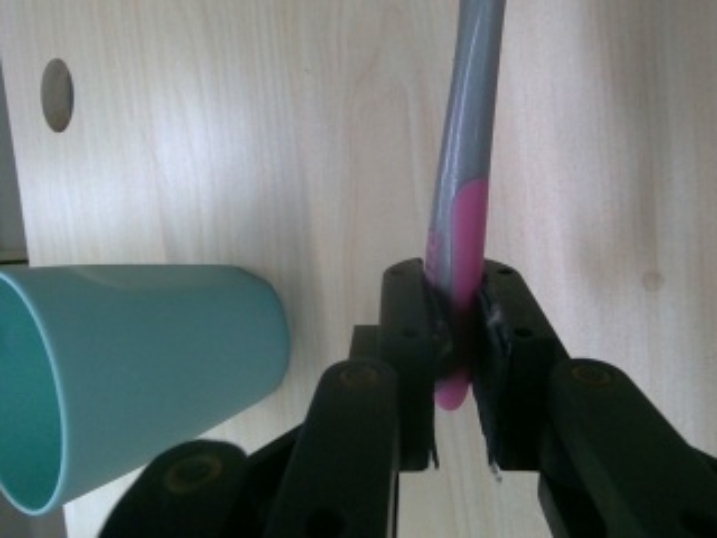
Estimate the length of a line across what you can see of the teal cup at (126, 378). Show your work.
Physical span ≈ 7.5 cm
Edges: (121, 268), (131, 469)
Apparent span = sqrt((131 - 121)^2 + (469 - 268)^2) = 201 px
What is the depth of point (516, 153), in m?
0.167
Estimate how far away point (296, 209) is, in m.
0.224
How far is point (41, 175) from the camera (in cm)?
36.3
